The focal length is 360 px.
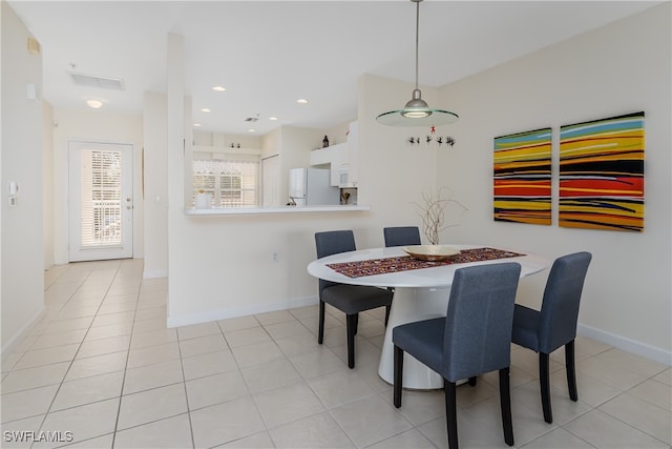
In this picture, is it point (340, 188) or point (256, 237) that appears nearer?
point (256, 237)

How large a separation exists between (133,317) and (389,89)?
3559 millimetres

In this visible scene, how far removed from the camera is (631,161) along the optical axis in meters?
2.65

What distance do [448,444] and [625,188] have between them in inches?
92.3

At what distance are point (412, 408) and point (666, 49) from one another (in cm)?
297

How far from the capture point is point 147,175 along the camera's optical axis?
195 inches

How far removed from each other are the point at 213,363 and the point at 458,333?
1.75 meters

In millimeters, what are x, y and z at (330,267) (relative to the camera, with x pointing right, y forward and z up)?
(-37, 2270, -273)

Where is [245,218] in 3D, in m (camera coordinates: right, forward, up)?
(-0.88, 3.47, 0.06)

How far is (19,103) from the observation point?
276cm

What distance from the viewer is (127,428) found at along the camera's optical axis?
179 cm

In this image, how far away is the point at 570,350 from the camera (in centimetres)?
204

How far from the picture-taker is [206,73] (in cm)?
400

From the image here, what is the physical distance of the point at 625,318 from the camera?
2.77m

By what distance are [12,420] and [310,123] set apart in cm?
575

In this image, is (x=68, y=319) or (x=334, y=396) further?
(x=68, y=319)

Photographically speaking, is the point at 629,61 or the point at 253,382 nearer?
the point at 253,382

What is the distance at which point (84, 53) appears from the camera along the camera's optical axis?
347 centimetres

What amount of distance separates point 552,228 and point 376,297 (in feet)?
6.13

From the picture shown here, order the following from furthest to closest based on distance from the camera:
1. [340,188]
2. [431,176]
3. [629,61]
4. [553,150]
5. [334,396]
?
[340,188], [431,176], [553,150], [629,61], [334,396]

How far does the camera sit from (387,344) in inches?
91.6

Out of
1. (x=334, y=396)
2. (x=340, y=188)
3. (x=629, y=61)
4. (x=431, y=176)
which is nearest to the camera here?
(x=334, y=396)

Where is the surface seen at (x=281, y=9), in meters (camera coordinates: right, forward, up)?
(-0.40, 2.67, 1.60)
